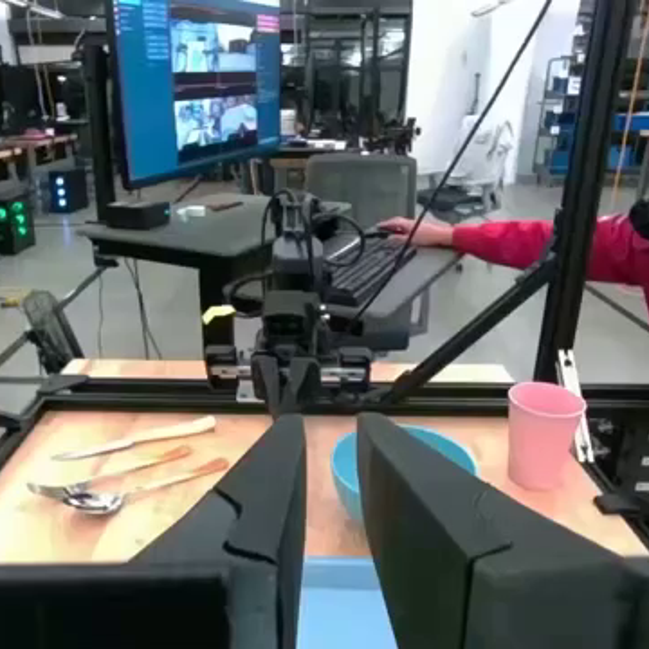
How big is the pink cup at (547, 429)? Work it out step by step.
Actual size ≈ 11.8 cm
Edges: (547, 384), (547, 489)
Apparent size = 489 − 384 = 105 px
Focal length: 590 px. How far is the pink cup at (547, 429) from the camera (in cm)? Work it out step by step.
Distance = focal length × actual size ÷ apparent size = 590 × 11.8 ÷ 105 = 66.3 cm
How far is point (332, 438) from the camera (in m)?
0.761
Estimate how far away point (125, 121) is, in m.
1.117
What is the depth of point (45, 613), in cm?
3.6
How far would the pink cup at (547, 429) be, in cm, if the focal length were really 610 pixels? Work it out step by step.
Distance = focal length × actual size ÷ apparent size = 610 × 11.8 ÷ 105 = 68.6 cm
